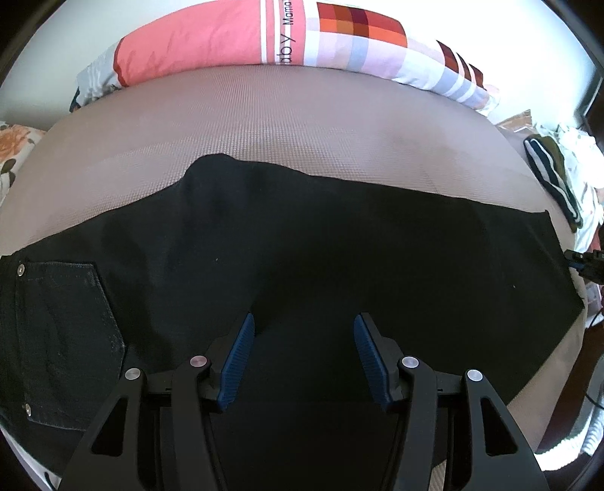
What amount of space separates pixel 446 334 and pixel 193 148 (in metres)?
0.266

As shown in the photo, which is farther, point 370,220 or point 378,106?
point 378,106

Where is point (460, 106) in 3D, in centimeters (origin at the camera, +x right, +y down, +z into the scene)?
(39.8, -37.7, 39.3)

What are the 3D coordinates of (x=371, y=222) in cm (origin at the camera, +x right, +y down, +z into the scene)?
(5.0, -2.4, 16.2)

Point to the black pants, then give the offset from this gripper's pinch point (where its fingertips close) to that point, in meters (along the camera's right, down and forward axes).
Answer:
(302,241), offset (0.000, -0.044, 0.017)

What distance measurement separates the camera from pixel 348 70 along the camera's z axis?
1.104ft

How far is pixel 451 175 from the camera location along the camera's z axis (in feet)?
0.740

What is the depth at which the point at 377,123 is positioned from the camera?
0.819ft

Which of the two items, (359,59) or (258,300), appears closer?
(258,300)

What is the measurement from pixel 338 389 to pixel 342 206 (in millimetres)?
121

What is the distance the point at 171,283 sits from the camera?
0.125 metres

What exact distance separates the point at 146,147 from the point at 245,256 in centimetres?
18.2

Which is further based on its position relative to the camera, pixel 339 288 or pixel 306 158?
pixel 306 158

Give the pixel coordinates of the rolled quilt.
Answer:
(263, 38)

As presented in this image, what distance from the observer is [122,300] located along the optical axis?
0.111 m

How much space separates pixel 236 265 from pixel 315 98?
0.842 feet

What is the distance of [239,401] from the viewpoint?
0.333 ft

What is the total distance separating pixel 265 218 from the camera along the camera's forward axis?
15.3cm

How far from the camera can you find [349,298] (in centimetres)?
13.5
